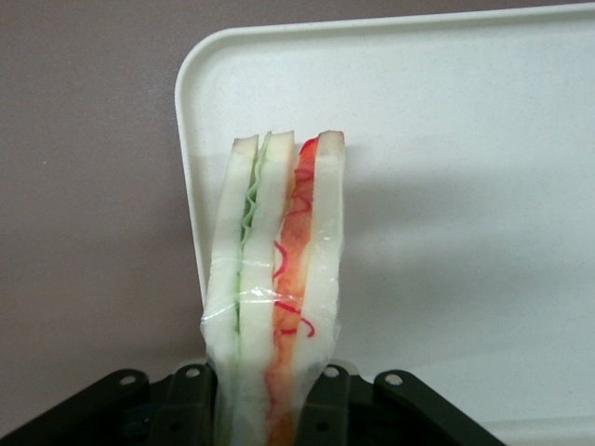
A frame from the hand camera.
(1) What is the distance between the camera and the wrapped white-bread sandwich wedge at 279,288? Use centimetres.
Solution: 12.0 centimetres
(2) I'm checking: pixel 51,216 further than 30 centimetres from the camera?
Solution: No
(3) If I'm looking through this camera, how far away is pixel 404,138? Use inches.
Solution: 7.8 inches
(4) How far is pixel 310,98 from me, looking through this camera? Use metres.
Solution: 0.193 metres
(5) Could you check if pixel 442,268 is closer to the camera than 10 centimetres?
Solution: No
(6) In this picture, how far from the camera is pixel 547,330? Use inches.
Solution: 9.0 inches
